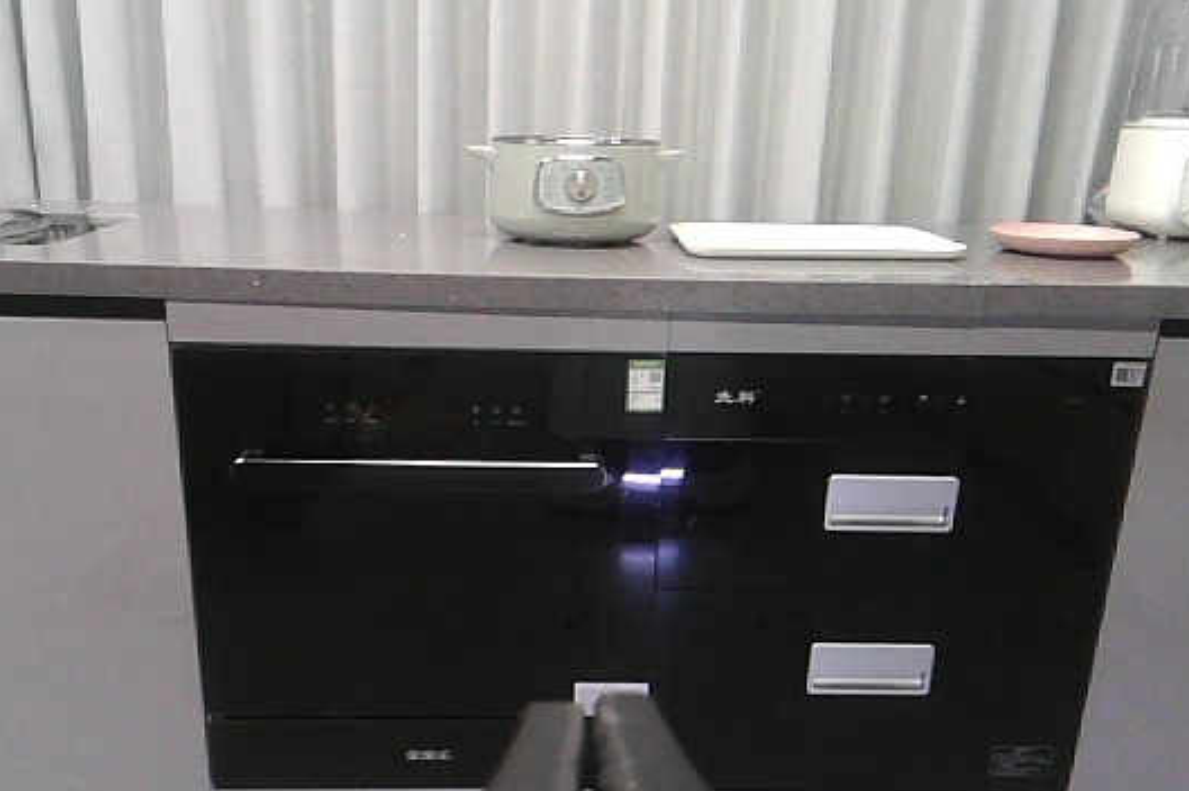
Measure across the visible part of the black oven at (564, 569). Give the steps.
True size ≈ 117.0 cm
Opposite edges: (191, 564), (1106, 577)
Apparent size = sqrt((1106 - 191)^2 + (577 - 564)^2) = 915 px
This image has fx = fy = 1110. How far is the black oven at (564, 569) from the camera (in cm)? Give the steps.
Distance from the camera = focal length * true size / apparent size = 1110 * 117.0 / 915 = 141.9 cm
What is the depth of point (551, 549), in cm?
141.2
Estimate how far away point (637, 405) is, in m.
1.350
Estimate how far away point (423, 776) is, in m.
1.529
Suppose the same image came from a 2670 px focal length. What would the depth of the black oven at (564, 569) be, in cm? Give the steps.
Distance from the camera = focal length * true size / apparent size = 2670 * 117.0 / 915 = 341.4 cm
